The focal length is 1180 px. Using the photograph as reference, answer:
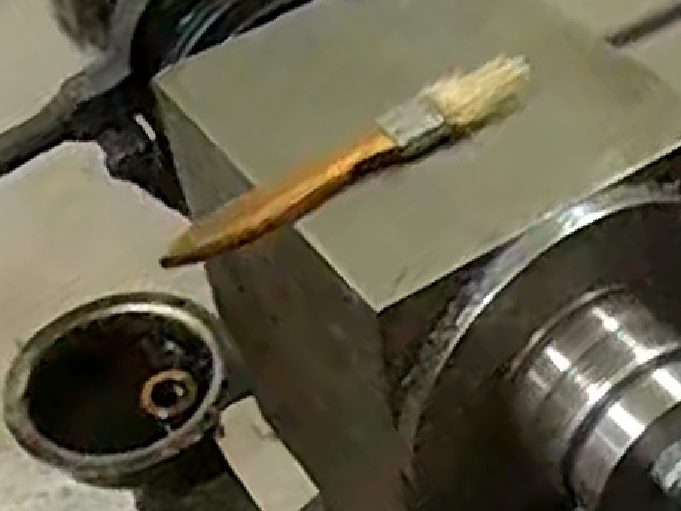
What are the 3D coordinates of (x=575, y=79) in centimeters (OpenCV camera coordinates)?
(13.6, -10.1, 67.9)

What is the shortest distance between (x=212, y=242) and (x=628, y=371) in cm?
15.0

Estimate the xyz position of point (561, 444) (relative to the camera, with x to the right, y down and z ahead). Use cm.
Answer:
(7.8, 6.7, 41.1)

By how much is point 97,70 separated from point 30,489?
1.10m

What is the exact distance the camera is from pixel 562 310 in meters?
0.42

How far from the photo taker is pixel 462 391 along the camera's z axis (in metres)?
0.42

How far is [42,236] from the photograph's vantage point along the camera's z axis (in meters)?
1.75

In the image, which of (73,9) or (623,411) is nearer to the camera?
(623,411)

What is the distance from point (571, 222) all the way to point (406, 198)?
9.85 inches

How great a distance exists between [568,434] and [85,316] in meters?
0.41

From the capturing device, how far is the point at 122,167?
2.030 feet

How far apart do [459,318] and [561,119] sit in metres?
0.32

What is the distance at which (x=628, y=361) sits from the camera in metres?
0.41

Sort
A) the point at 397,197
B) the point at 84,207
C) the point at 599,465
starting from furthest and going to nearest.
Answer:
the point at 84,207 → the point at 397,197 → the point at 599,465

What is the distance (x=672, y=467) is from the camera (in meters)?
0.40

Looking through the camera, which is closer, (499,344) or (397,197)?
(499,344)

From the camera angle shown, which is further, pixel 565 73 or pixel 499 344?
pixel 565 73

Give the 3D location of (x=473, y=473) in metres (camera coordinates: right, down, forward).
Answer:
(0.050, 0.081, 0.438)

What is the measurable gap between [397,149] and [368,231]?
0.22 m

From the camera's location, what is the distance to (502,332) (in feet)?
1.35

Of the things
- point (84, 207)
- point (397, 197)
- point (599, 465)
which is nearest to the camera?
point (599, 465)

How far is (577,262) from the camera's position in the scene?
1.348 feet

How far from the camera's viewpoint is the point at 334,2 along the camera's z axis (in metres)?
0.52
